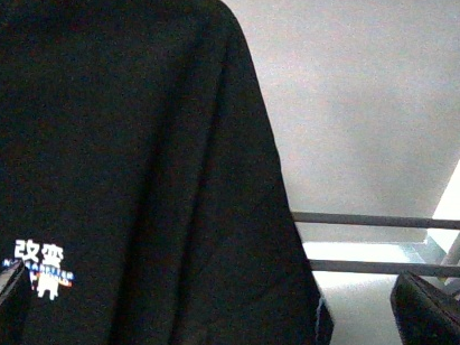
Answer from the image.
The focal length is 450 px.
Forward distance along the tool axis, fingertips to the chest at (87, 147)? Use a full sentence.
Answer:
Only counting the approach direction, the chest at (87, 147) is forward of the fingertip plane by 15.6 centimetres.
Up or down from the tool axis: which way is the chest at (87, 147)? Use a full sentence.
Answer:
For pointing at the chest at (87, 147), the required vertical shift in the gripper frame is down.
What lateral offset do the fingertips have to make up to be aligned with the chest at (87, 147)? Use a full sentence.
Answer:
The sideways correction needed to align the end effector with the chest at (87, 147) is 5.5 centimetres left.
